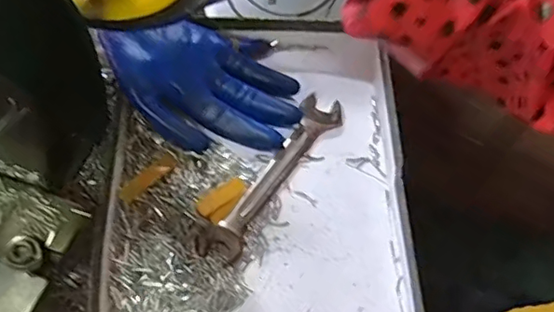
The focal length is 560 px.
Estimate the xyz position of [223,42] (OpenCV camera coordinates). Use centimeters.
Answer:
(-4.6, -9.6, 47.7)

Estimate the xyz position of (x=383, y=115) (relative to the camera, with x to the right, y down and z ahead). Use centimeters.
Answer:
(9.4, -3.6, 49.1)

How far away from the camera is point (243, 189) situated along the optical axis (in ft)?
1.506

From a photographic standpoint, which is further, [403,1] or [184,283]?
[184,283]

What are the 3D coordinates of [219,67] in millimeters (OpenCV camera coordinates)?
(-49, -75, 476)

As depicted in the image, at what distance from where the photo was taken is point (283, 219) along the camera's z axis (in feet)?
1.490

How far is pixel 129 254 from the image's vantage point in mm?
420

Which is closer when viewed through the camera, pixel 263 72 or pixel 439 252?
pixel 263 72

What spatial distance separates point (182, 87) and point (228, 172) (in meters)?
0.080

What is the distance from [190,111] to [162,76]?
3.7 cm

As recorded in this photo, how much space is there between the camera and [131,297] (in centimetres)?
41.0

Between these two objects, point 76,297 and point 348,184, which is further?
point 348,184

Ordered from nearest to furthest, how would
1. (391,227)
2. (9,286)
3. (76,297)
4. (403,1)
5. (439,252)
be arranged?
(403,1) < (9,286) < (76,297) < (391,227) < (439,252)

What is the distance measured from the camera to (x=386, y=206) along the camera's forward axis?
47.3cm

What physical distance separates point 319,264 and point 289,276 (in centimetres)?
2.6

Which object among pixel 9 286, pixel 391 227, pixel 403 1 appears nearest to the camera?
pixel 403 1

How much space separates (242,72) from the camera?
49.1cm

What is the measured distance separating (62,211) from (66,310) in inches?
3.35

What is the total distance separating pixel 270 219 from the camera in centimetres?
45.2

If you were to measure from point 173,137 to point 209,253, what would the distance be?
3.89 inches

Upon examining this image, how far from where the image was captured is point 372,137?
497mm

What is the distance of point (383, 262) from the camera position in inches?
17.80

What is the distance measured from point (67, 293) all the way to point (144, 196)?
9.1cm
